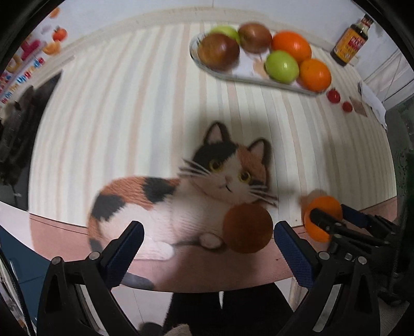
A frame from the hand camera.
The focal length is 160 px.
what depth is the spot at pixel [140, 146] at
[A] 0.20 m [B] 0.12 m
A
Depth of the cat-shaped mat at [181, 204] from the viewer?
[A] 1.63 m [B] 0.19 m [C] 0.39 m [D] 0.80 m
B
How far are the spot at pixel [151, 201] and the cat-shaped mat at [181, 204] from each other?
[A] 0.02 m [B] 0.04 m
B
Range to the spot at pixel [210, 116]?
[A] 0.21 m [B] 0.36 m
A
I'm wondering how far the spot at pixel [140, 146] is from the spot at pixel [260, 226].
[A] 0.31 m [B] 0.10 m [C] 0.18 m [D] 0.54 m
C
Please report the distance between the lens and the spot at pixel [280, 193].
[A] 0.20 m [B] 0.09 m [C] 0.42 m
A
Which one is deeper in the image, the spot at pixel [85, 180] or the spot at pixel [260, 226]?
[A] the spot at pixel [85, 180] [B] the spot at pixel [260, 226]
A
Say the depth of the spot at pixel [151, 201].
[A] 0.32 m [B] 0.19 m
B
